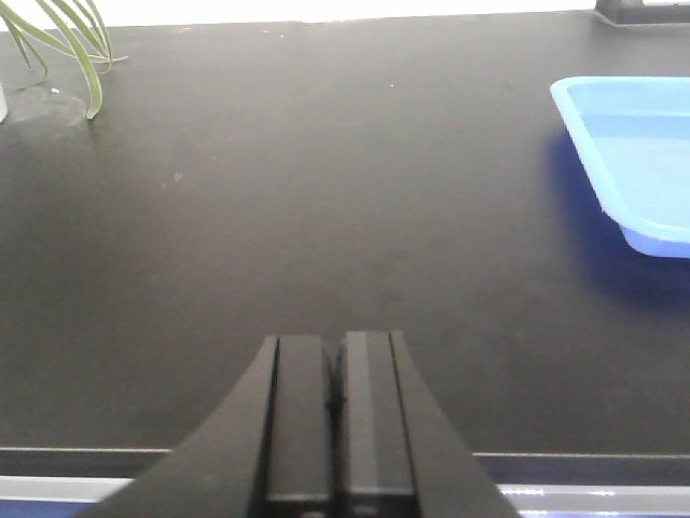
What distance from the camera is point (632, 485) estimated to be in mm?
236

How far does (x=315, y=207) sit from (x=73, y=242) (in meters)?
0.175

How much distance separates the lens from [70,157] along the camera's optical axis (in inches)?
19.37

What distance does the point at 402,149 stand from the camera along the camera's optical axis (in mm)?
472

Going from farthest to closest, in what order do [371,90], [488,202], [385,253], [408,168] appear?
[371,90], [408,168], [488,202], [385,253]

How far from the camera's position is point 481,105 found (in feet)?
1.762

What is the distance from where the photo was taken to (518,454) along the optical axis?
0.237m

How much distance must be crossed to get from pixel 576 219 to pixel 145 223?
1.020 ft

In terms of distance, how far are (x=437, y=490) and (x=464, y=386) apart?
209 mm

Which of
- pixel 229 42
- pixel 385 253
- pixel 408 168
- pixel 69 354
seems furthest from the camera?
pixel 229 42

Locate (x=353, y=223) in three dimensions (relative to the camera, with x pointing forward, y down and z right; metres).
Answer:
(0.384, -0.009, 0.014)

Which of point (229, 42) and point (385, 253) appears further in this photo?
point (229, 42)

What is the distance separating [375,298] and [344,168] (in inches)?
6.30

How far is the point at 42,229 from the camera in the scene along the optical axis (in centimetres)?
40.0

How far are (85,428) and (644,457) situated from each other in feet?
0.841

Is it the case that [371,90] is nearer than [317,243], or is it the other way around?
[317,243]

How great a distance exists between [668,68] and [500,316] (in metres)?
0.461

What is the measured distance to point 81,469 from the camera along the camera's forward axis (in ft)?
0.828

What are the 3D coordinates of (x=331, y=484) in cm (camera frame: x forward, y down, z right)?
(7.5, 3.5, 0.0)

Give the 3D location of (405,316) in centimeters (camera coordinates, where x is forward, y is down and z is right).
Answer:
(30.6, 4.6, 4.1)

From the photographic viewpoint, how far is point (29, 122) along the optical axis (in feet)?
1.847

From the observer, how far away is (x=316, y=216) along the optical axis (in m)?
0.394

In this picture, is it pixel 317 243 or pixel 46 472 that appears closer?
pixel 46 472
